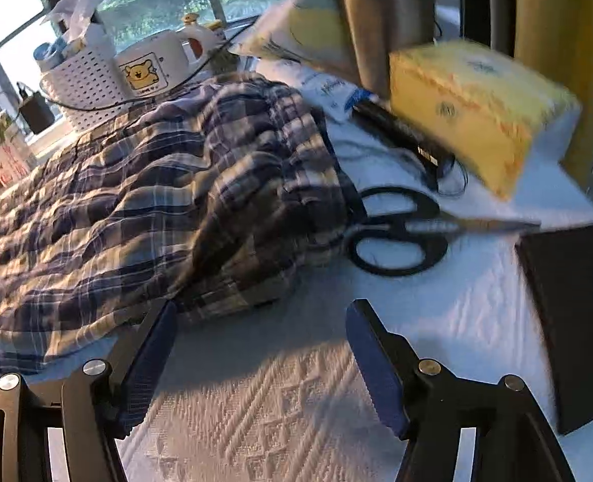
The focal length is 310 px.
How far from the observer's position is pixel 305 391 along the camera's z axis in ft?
0.39

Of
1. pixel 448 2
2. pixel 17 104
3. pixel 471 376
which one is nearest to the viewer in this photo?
pixel 471 376

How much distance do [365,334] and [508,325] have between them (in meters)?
0.08

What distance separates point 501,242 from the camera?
142mm

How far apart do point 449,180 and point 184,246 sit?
154mm

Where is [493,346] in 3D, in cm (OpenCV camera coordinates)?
(8.9, 4.7, 11.3)

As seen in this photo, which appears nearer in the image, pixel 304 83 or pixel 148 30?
pixel 304 83

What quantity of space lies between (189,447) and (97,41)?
0.44 metres

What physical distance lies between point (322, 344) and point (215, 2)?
6.662 ft

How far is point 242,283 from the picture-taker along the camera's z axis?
0.441 ft

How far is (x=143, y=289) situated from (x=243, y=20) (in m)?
2.00

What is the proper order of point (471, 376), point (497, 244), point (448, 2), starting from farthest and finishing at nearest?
1. point (448, 2)
2. point (497, 244)
3. point (471, 376)

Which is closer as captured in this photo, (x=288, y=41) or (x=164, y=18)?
(x=288, y=41)

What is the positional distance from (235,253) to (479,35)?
719mm

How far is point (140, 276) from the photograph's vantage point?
0.14m

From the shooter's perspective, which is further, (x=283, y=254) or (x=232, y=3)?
(x=232, y=3)

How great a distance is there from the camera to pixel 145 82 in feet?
1.09

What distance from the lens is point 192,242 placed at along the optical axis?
0.14 m

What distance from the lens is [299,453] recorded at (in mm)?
103

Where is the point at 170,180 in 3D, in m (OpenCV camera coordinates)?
(-0.072, -0.035, 0.167)

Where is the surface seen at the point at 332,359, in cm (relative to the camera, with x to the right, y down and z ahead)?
(1.6, 5.1, 12.6)

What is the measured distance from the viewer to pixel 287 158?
153 millimetres

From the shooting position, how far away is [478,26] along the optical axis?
472mm
